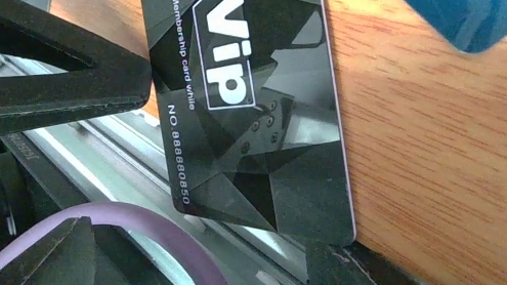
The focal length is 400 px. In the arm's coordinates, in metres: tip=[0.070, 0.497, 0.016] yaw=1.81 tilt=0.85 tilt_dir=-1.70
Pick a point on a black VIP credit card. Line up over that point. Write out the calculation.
Black VIP credit card: at (238, 35)
Spot straight below the gripper: (200, 241)
Offset right in the image ~ 0.004 m
Offset up in the image ~ 0.049 m
Image right, in the arm's axes = (cos(yaw), sin(yaw)) = (cos(1.81), sin(1.81)) = (-0.237, 0.972)
Image up, in the arm's axes = (-sin(yaw), cos(yaw)) = (-0.972, -0.237)
Move = offset right * image right + offset up * image up = 0.004 * (-0.237, 0.972) + 0.049 * (-0.972, -0.237) = (-0.049, -0.008) m
Target = tip + move = (0.070, 0.497) + (-0.049, -0.008) = (0.021, 0.489) m
Distance to move = sqrt((-0.049)**2 + (-0.008)**2) = 0.050 m
Lined up before moving (within 0.02 m)? 0.050 >= 0.02, so no
